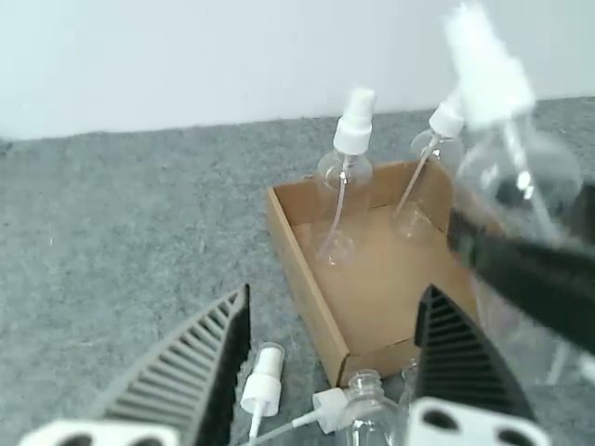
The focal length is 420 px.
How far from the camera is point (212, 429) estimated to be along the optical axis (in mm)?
82

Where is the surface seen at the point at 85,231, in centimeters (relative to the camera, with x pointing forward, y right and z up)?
(35.3, -17.8, -0.5)

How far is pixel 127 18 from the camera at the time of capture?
380 mm

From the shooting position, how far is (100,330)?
0.958 ft

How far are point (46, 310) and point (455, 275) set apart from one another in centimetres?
31.0

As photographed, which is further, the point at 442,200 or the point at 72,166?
the point at 72,166

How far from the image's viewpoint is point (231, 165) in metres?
0.424

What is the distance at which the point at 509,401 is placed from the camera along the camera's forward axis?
0.255 ft

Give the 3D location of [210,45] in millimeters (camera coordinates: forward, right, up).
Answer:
(413, -85, 177)

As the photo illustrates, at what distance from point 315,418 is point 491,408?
19.7 cm

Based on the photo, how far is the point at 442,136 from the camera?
299 millimetres

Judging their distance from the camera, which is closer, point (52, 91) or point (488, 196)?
point (488, 196)

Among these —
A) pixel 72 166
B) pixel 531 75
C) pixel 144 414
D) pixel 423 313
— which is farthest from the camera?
pixel 531 75

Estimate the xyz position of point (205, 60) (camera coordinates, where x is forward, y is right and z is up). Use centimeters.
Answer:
(42.2, -9.2, 16.5)

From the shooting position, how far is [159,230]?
358mm

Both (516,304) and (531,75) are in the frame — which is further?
(531,75)

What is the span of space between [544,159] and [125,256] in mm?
299

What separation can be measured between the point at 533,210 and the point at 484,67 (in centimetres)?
5.1

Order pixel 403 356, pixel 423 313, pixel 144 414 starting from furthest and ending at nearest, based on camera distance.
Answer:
pixel 403 356, pixel 423 313, pixel 144 414

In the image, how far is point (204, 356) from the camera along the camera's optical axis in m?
0.093

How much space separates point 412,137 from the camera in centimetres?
47.3

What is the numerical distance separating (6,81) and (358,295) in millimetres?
378

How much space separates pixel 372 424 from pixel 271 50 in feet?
1.169
